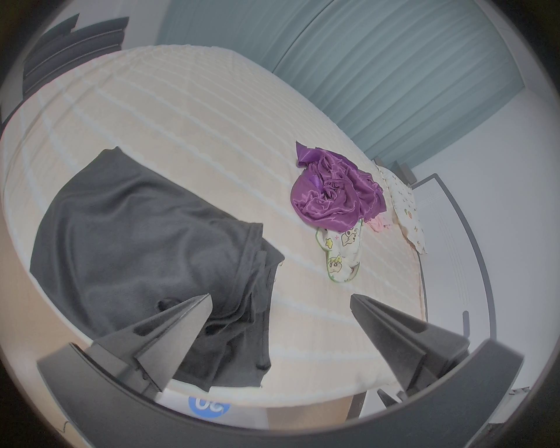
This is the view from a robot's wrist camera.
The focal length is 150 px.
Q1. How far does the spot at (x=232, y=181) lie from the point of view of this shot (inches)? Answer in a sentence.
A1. In camera coordinates, the spot at (x=232, y=181) has a depth of 10.0 in.

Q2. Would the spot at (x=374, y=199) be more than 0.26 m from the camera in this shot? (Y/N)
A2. Y.

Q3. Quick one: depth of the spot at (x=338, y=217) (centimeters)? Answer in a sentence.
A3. The estimated depth of the spot at (x=338, y=217) from the camera is 29.2 cm.

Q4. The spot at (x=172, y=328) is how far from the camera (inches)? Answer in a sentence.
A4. In this image, the depth of the spot at (x=172, y=328) is roughly 1.9 in.

